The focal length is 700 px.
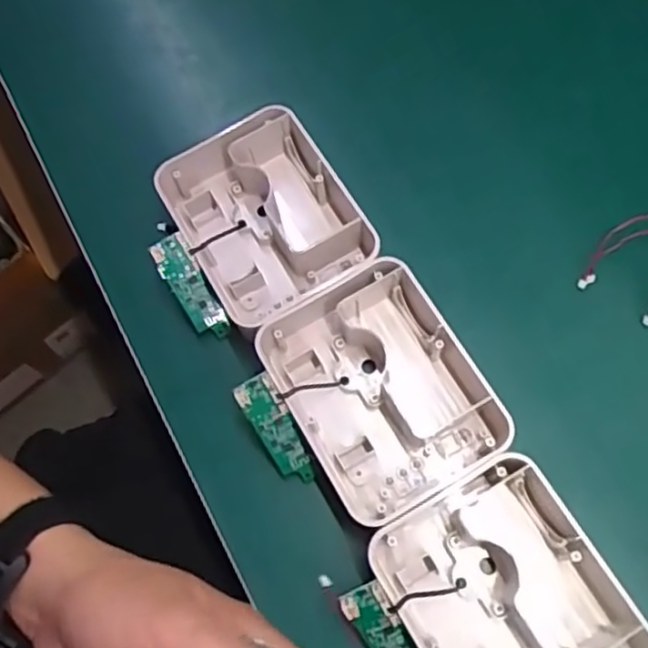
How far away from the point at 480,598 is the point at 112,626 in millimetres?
199

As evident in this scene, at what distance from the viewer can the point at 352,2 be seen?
85.5 centimetres

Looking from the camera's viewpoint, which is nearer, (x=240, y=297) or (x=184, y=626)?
(x=184, y=626)

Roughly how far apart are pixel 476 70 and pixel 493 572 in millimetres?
756

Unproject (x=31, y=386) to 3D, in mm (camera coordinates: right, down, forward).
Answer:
(-484, 103, 1148)

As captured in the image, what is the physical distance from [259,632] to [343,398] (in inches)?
6.06

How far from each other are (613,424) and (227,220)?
0.273 m

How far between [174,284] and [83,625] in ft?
0.682

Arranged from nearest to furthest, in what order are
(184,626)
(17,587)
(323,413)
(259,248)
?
(184,626) → (17,587) → (323,413) → (259,248)

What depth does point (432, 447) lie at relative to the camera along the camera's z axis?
408mm

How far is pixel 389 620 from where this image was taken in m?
0.352

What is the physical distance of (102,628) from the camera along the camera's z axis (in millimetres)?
269

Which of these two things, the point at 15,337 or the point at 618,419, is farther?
the point at 15,337

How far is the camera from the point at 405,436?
1.339ft

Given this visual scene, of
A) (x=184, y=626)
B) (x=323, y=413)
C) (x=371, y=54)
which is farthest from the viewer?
(x=371, y=54)

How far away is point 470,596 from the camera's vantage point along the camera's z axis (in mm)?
378

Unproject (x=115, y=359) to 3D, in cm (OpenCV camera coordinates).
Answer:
(-36.5, 6.1, 121.7)

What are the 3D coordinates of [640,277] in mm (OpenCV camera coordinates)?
(188, -28, 425)

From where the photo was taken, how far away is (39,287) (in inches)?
39.38

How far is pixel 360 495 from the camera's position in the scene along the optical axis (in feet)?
1.318

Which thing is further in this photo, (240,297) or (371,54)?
(371,54)

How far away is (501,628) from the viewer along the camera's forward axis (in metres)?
0.373

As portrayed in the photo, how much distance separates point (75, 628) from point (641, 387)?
0.334m
